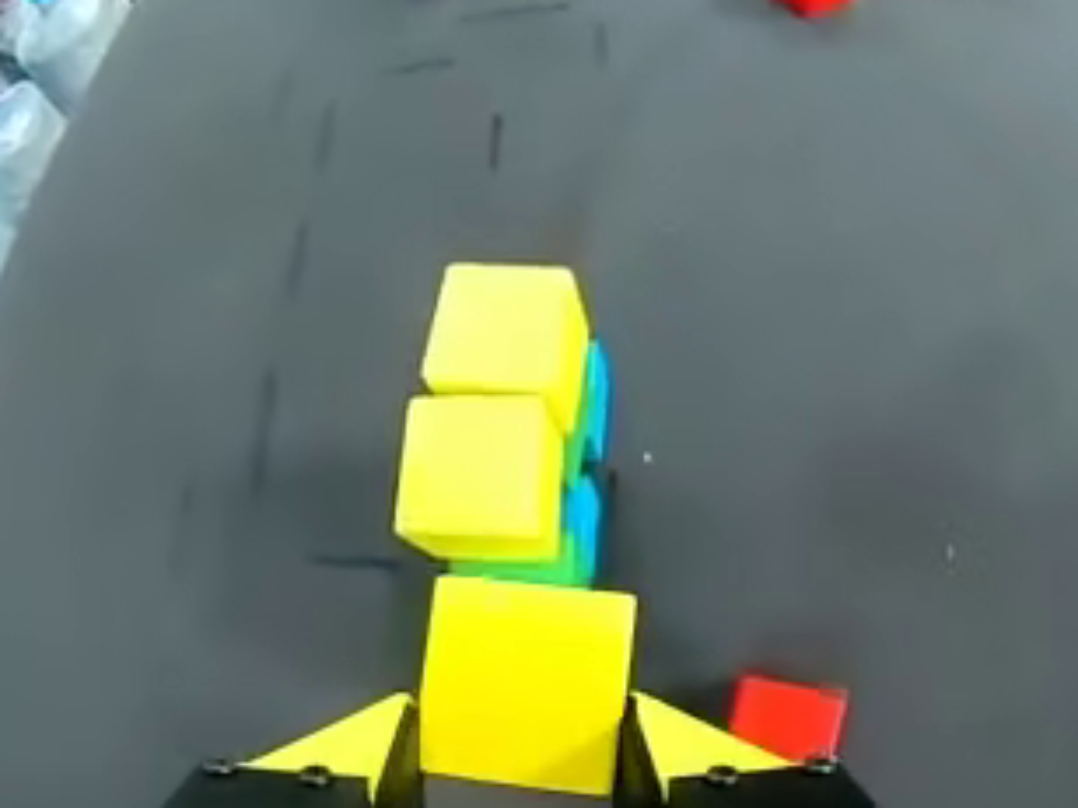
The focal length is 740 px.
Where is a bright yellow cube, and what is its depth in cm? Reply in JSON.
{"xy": [477, 463], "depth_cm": 15.3}
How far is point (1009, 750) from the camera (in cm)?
17.7
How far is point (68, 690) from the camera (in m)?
0.25
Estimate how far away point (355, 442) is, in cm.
26.1
